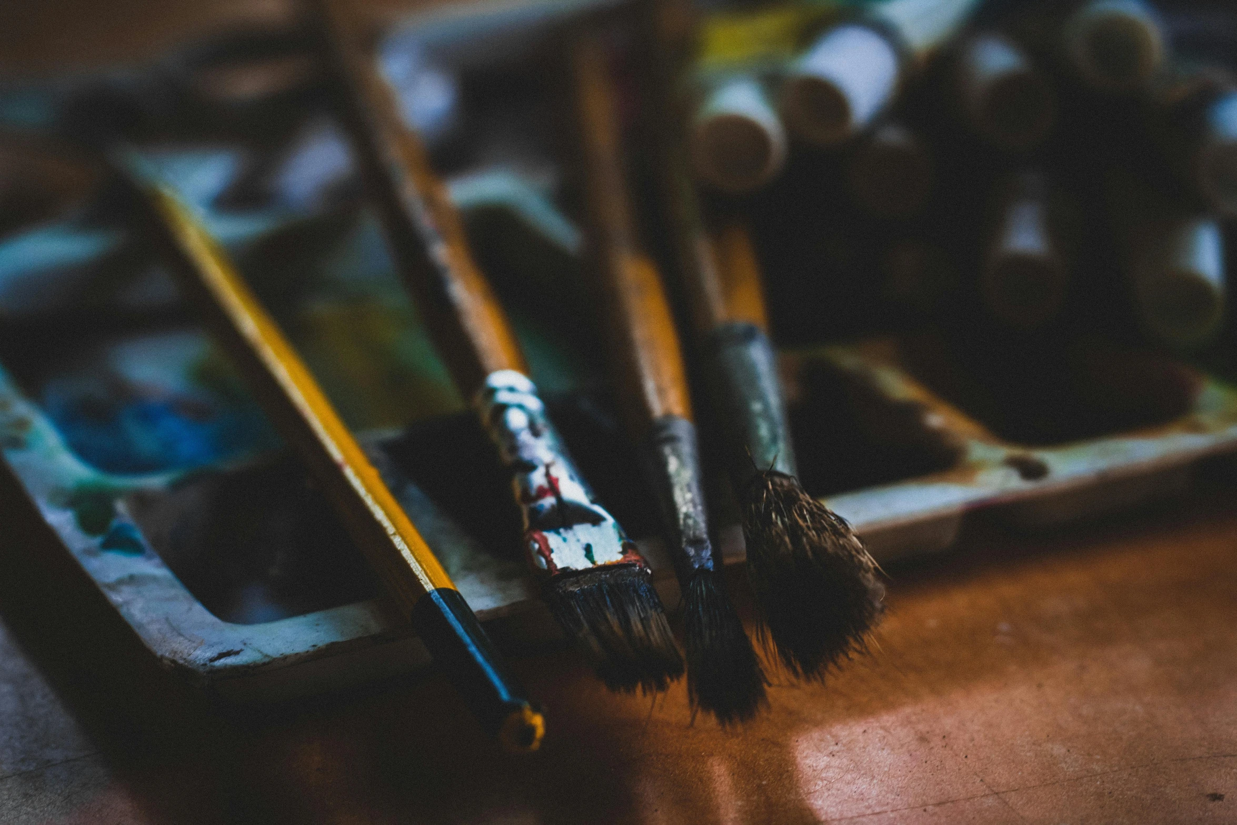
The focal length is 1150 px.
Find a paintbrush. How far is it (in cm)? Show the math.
Location: (656, 405)
Edge pixels: (577, 43), (730, 721)
Apparent size = √((730 - 577)² + (721 - 43)²) = 695 px
Actual size ≈ 11.7 cm
Distance from the camera = focal length × actual size / apparent size = 1150 × 11.7 / 695 = 19.4 cm
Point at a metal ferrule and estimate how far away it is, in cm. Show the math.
Location: (547, 484)
Edge pixels: (490, 375), (594, 565)
Apparent size = √((594 - 490)² + (565 - 375)²) = 217 px
Actual size ≈ 3.3 cm
Distance from the camera = focal length × actual size / apparent size = 1150 × 3.3 / 217 = 17.5 cm
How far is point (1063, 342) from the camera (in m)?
0.232
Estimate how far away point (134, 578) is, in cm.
17.6
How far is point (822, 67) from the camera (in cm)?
22.2
